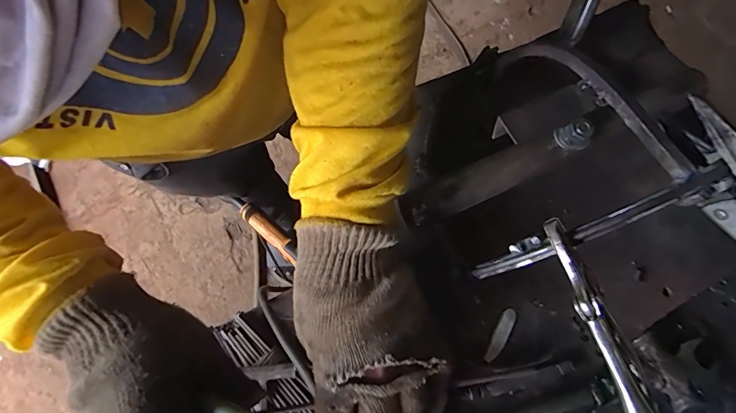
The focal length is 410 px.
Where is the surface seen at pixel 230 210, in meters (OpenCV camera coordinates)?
(-0.397, 0.010, 1.200)

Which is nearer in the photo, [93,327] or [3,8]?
[3,8]

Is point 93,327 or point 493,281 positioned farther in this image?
point 493,281

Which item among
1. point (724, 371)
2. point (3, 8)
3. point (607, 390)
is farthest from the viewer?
point (724, 371)

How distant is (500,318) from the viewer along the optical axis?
13.53 inches

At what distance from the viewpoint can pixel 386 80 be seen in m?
0.250

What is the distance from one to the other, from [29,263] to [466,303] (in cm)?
30.7

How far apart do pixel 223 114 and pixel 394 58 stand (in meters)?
0.129

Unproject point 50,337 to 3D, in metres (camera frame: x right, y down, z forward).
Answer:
(-0.198, 0.082, 0.258)

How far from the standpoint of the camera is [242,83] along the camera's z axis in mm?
284

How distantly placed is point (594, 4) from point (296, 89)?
25.7 cm

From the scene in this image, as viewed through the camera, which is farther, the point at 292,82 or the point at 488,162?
the point at 488,162

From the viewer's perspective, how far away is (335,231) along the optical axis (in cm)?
25.8

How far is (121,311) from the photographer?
0.879ft

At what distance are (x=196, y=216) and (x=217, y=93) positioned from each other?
0.995 metres

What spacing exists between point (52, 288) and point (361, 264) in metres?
0.191

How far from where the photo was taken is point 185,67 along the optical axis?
25.1 cm

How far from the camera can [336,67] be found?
0.245 m

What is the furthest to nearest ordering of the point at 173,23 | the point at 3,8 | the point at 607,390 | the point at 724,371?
the point at 724,371, the point at 607,390, the point at 173,23, the point at 3,8

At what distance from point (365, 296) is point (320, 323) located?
1.30 inches

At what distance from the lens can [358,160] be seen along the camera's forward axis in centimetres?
25.2

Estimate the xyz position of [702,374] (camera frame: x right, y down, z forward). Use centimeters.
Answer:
(29.1, 14.6, 36.1)

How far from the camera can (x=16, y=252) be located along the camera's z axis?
0.263 m
